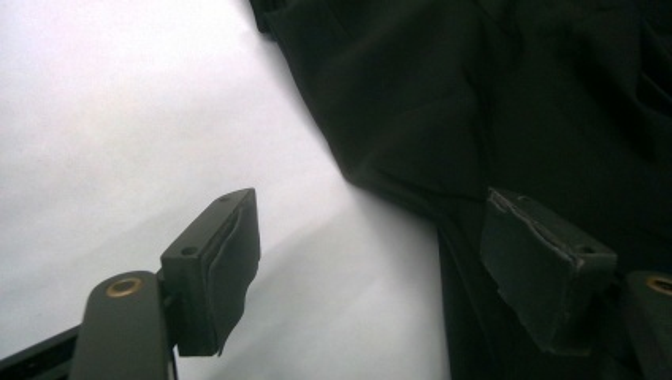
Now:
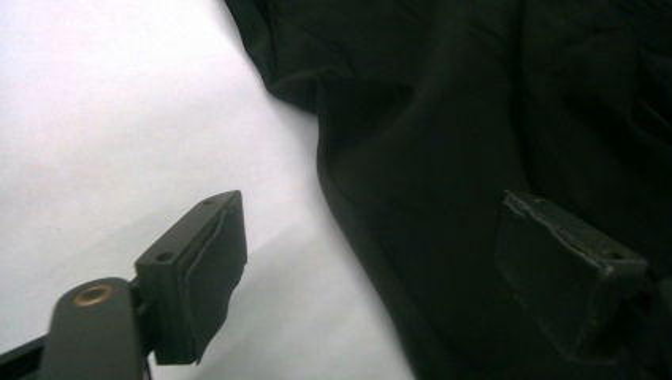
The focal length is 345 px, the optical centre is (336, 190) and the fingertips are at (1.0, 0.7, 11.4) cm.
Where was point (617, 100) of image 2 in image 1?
[620, 76]
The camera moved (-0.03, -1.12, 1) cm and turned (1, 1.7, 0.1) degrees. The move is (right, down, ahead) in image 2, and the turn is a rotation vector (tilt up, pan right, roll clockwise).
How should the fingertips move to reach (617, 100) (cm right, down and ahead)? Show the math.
Match in image 1: (620, 76)
Lens distortion: small
With the camera's turn undone = (620, 76) rotated by (-1, -1.7, -0.1) degrees = (602, 85)
Shift in x = 602 − 617 = -15 px
Pixels from centre = 602 − 336 = 266 px
Depth = (focal length × move right − pixels from centre × move ahead) / shift = (345 × (-0.03) − 266 × 1) / (-15) = (-10.35 − 266) / (-15) = -276.35 / (-15) = 18.4 cm
Right of the camera ≈ 15.2 cm
Down from the camera ≈ -4.8 cm
From the fingertips = (right, down, depth) − fingertips = (15.2, -4.8, 18.4) − (1.0, 0.7, 11.4) = (14.2, -5.5, 7.0) cm
Between the fingers? no
